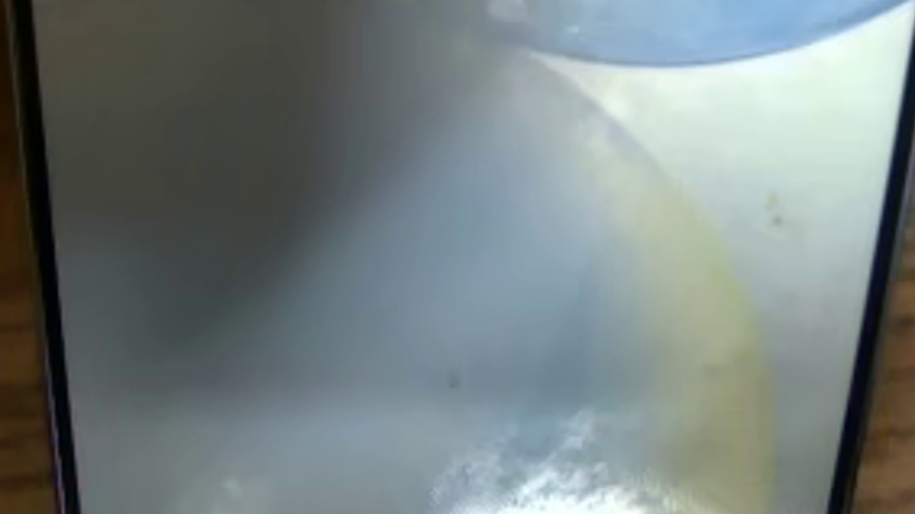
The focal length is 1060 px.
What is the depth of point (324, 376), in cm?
9.6
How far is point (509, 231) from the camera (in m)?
0.091
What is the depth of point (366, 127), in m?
0.088
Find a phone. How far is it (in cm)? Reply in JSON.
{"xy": [476, 21], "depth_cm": 8.5}
